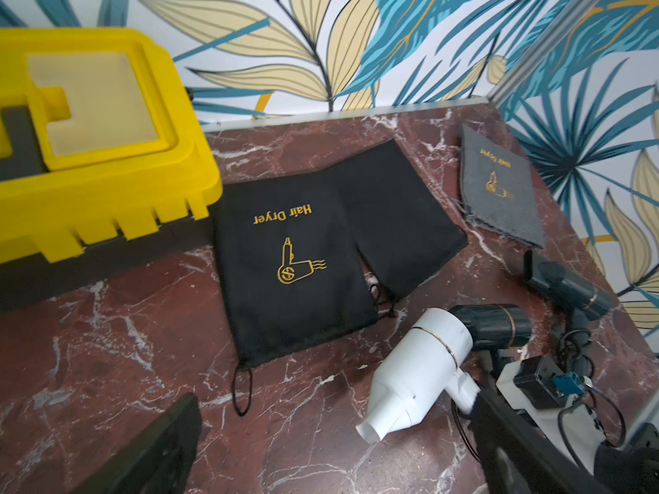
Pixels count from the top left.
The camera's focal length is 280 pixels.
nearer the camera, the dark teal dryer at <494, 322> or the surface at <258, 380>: the surface at <258, 380>
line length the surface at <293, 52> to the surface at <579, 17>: 66 cm
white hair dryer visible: true
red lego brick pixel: not in this picture
